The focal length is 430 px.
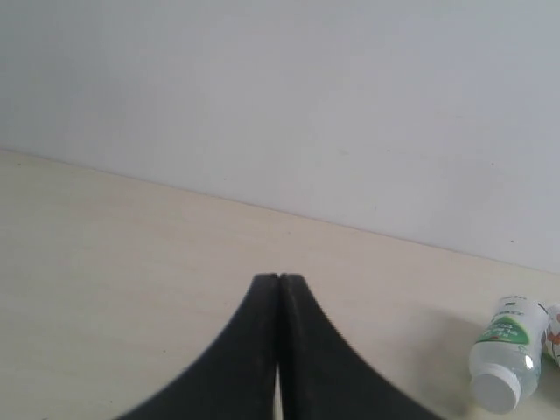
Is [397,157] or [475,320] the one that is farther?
[397,157]

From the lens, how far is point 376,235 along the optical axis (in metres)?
0.724

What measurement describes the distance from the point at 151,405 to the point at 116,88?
0.633 m

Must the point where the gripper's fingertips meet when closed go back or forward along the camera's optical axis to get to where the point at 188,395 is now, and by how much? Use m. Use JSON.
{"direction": "back", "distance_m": 0.056}

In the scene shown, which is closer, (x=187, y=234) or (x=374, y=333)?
(x=374, y=333)

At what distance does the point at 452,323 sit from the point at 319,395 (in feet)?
1.768

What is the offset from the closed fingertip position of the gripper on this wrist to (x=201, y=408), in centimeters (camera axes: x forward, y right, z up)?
(-6.0, -1.2, 0.2)

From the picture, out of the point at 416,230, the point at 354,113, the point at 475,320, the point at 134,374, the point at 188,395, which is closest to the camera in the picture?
the point at 188,395

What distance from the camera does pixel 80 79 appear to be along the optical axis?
24.46 inches

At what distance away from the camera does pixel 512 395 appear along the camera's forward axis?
15.02 inches

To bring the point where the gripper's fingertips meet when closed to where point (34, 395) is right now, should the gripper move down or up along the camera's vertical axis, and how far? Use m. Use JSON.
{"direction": "down", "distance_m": 0.118}

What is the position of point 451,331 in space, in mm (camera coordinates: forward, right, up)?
(524, 208, -170)

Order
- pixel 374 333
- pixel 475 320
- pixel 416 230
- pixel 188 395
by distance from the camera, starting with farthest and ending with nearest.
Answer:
pixel 416 230 → pixel 475 320 → pixel 374 333 → pixel 188 395

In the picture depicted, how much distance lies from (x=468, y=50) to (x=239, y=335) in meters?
0.634

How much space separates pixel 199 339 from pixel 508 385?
280 millimetres

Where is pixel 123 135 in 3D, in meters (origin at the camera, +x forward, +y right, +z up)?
(0.658, -0.235, 0.084)

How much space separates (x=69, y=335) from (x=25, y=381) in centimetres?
5.3

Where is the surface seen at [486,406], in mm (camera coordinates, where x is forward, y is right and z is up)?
(396, 189, -197)

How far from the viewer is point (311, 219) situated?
0.720 metres

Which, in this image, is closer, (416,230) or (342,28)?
(342,28)

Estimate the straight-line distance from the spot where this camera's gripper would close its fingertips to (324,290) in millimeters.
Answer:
429

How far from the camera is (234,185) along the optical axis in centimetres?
69.4

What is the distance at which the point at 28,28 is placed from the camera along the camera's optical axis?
1.942 ft

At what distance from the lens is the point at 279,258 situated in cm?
57.9

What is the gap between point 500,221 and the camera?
0.727 metres

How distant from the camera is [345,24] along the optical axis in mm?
592

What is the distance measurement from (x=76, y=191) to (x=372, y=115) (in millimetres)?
441
